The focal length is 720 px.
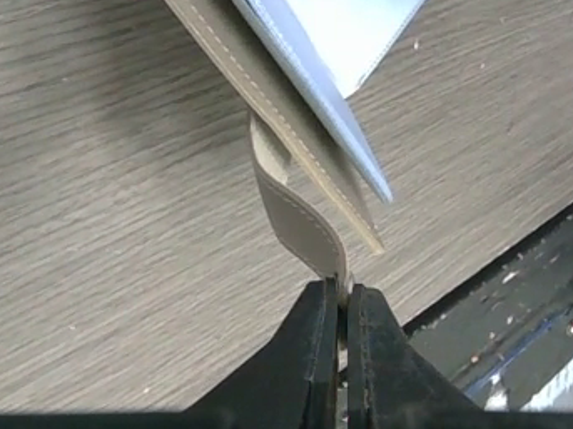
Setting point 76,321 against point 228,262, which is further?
point 228,262

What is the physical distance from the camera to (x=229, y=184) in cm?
25.1

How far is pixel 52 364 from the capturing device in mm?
226

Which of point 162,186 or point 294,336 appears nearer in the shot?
point 294,336

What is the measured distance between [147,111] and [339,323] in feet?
0.41

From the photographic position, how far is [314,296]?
0.431ft

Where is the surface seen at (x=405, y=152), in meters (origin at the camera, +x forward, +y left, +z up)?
(0.307, -0.051, 0.027)

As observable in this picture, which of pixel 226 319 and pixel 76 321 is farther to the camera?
pixel 226 319

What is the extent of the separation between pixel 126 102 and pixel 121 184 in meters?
0.03

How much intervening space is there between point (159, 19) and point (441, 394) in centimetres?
16.4

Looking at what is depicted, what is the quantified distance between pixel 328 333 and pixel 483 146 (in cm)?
25.4

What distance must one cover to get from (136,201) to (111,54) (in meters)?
0.05

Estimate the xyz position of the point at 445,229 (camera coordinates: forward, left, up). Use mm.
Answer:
(341, -76, -7)

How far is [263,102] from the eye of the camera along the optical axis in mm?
167

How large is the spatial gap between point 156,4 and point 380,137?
0.373 ft

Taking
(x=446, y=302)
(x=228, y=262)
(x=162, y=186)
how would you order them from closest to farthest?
(x=162, y=186) < (x=228, y=262) < (x=446, y=302)

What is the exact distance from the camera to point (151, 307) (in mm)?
244

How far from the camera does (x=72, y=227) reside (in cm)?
21.8

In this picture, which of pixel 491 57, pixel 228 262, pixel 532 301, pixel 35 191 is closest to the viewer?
pixel 35 191

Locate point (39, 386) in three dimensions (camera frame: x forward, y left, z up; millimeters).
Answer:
(225, 74, -52)

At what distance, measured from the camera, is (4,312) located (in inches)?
8.33

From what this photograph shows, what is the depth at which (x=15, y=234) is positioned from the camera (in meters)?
0.21

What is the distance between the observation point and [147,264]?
0.782 ft
